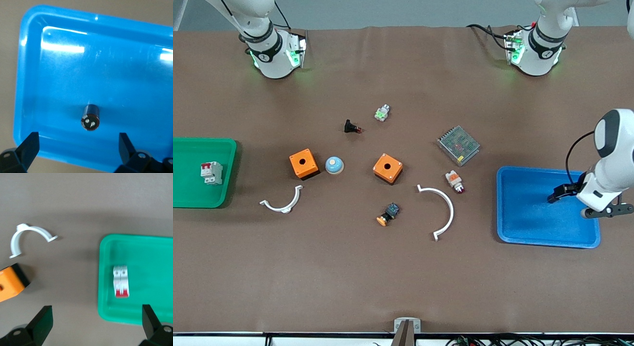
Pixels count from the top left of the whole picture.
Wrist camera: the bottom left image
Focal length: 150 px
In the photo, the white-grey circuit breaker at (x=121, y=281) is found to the right of the gripper.
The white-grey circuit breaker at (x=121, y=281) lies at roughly 37.0 cm from the camera.
